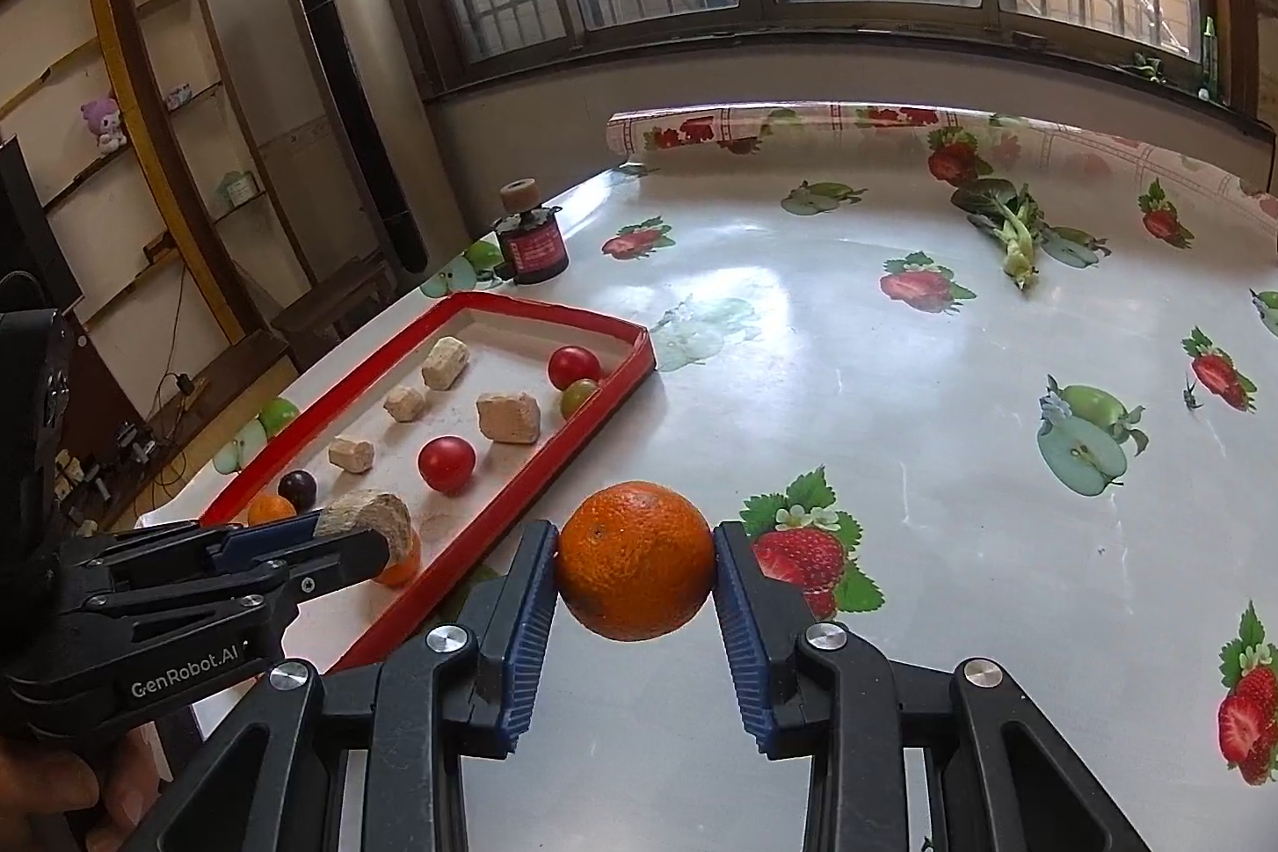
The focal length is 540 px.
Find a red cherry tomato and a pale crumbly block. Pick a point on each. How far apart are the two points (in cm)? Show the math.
Red cherry tomato: pixel (448, 459), depth ≈ 29.1 cm
Pale crumbly block: pixel (507, 415), depth ≈ 30.9 cm
Gap in the image plane ≈ 3.9 cm
Depth gap = 30.9 - 29.1 = 1.8 cm
Distance = √(gap in the image plane² + depth gap²) = √(3.9² + 1.8²) = 4.3 cm
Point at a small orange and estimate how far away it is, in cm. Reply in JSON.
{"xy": [267, 506], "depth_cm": 28.1}
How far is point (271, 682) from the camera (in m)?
0.062
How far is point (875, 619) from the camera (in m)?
0.195
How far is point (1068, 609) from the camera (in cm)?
16.4
